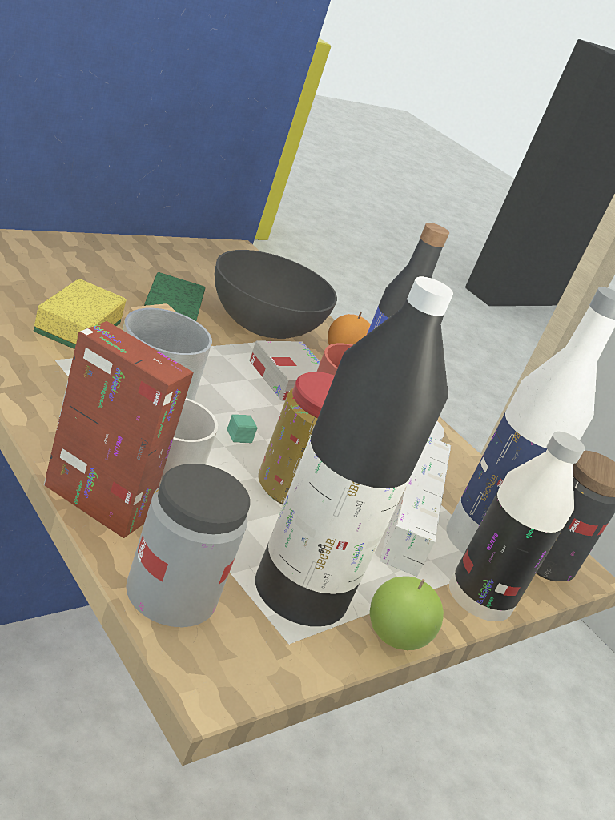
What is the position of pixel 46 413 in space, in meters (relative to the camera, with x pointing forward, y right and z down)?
(0.933, -0.262, 0.004)

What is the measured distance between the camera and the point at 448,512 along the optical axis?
1.020 m

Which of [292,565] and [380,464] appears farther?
[292,565]

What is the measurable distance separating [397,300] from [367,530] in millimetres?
427

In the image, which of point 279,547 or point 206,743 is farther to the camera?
point 279,547

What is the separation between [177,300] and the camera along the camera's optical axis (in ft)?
3.870

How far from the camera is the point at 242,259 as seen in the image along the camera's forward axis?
128.1cm

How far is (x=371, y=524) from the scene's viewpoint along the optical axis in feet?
2.458

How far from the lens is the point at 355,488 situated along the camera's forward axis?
724mm

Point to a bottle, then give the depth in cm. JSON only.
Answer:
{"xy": [517, 532], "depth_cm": 83.5}

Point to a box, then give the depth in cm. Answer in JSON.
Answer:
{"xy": [417, 512], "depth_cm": 91.5}

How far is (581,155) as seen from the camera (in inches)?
146.10

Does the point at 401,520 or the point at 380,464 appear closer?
the point at 380,464

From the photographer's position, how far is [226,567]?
2.394 ft

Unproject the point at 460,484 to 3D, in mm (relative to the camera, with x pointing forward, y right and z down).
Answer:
(1079, 178, 87)

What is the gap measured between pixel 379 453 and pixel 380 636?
0.606 ft

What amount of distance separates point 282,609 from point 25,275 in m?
0.598

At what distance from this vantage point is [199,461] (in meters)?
0.851

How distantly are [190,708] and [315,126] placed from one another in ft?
17.303
